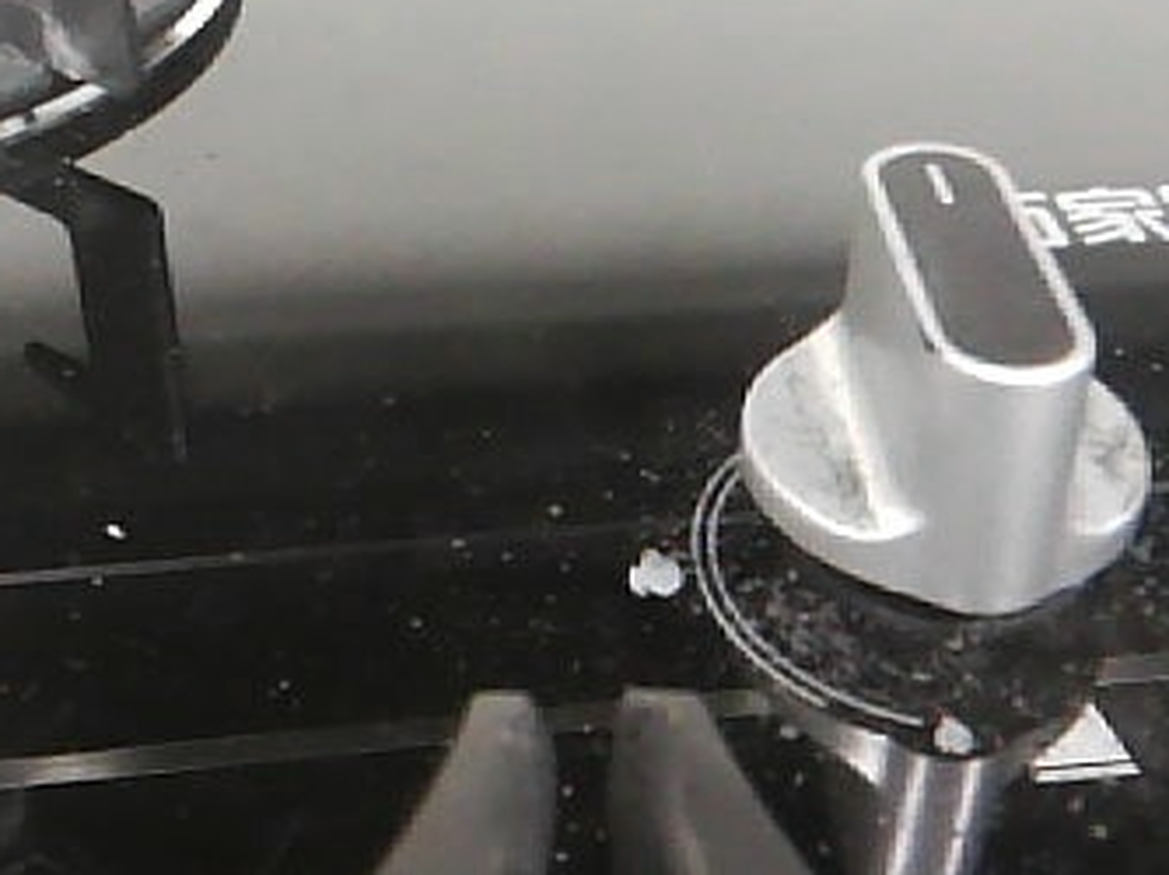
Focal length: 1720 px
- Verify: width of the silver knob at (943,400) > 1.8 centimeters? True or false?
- True
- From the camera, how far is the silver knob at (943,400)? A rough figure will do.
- Approximately 16 centimeters
